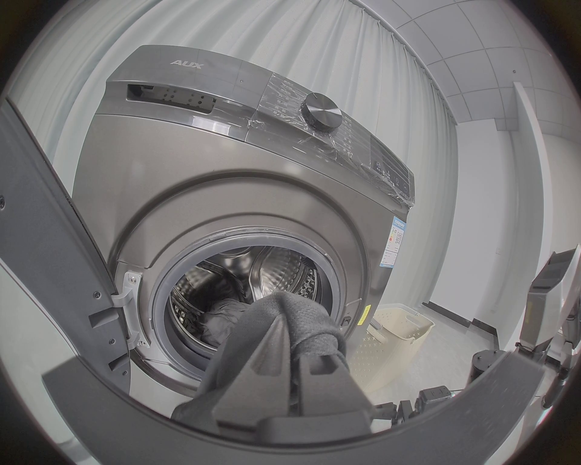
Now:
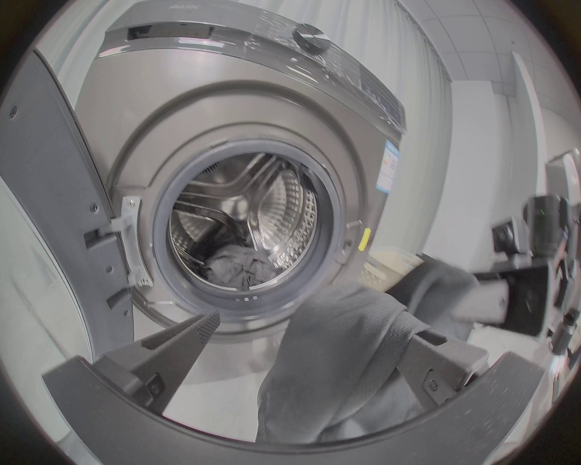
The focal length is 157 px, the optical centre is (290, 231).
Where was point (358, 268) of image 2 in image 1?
[356, 342]
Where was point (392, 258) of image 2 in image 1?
[395, 317]
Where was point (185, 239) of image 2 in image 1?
[186, 287]
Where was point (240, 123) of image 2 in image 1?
[242, 214]
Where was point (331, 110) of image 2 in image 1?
[337, 197]
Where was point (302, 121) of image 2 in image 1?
[307, 210]
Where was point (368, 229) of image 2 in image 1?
[369, 306]
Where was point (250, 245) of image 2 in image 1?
[249, 301]
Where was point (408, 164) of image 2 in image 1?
[414, 217]
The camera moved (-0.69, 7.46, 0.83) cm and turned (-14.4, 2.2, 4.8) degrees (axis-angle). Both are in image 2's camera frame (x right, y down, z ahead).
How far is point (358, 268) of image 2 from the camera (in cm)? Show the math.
In image 1: (356, 342)
Lens distortion: too large to triangulate
Depth by eye ≈ 39.9 cm
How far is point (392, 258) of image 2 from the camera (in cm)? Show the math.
In image 1: (395, 317)
Lens distortion: too large to triangulate
Depth by eye ≈ 88.4 cm
